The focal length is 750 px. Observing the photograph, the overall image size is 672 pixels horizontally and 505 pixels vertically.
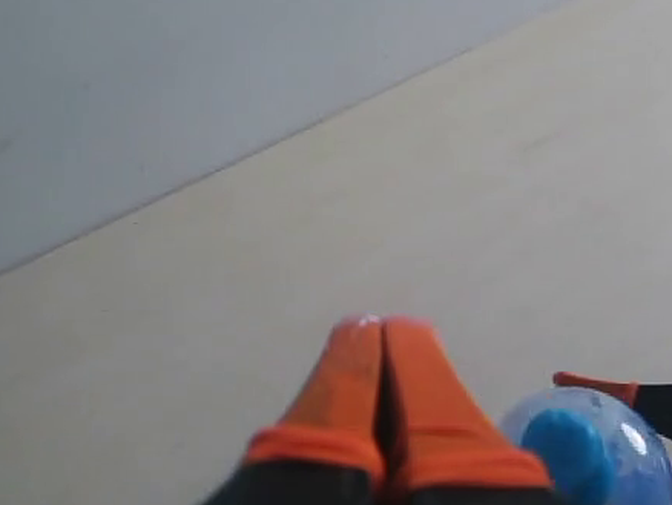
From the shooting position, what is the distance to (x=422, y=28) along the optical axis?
70.1 cm

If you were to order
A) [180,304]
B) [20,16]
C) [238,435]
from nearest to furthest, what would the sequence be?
[20,16]
[238,435]
[180,304]

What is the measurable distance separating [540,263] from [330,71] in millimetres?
253

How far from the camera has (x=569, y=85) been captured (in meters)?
0.729

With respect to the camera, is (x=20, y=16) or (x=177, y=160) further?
(x=177, y=160)

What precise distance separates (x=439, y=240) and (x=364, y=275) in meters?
0.072

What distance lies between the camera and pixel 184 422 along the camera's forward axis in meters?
0.567

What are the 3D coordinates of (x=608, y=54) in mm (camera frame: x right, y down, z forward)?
(280, -203, 751)

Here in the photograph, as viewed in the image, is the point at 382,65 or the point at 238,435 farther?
the point at 382,65

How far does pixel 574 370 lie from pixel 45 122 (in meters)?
0.428

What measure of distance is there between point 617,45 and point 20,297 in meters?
0.612

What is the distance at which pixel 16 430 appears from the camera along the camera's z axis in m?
0.575

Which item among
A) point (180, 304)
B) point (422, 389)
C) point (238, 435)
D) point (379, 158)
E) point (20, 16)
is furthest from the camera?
point (379, 158)

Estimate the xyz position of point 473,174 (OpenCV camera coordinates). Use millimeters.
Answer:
(124, -71, 675)

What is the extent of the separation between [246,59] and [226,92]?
0.035 meters

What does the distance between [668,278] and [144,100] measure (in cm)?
43.8

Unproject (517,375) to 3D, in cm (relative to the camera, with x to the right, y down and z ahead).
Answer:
(13.5, 9.0, 56.6)

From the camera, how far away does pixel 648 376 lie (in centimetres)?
55.7

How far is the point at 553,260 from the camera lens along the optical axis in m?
0.618

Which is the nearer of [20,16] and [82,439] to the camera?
[20,16]

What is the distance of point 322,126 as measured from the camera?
721 millimetres

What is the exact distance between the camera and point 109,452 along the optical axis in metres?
0.560

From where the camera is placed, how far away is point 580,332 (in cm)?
58.1
